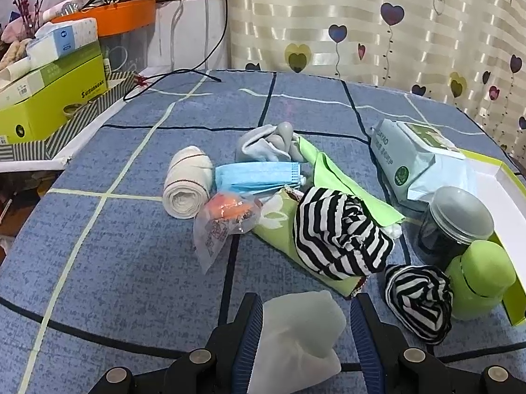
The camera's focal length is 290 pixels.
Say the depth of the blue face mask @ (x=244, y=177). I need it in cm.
26.7 centimetres, roughly.

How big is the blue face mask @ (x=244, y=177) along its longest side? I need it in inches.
Best guess, 3.3 inches.

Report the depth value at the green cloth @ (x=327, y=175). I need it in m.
Close to 0.256 metres.

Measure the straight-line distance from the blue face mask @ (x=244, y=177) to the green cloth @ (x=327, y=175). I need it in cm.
That's roughly 7.9 centimetres.

